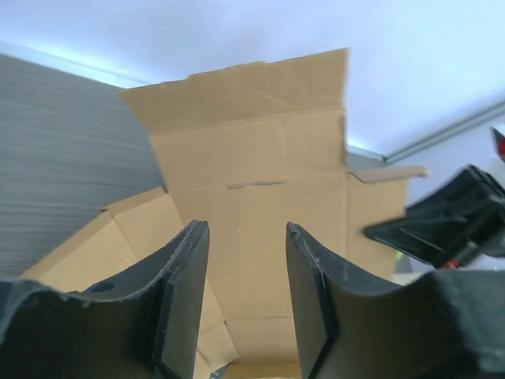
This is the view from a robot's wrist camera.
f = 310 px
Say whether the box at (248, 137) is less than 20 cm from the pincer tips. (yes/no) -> yes
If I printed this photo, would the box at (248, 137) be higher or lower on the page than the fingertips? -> higher
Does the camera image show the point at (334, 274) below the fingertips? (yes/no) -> yes
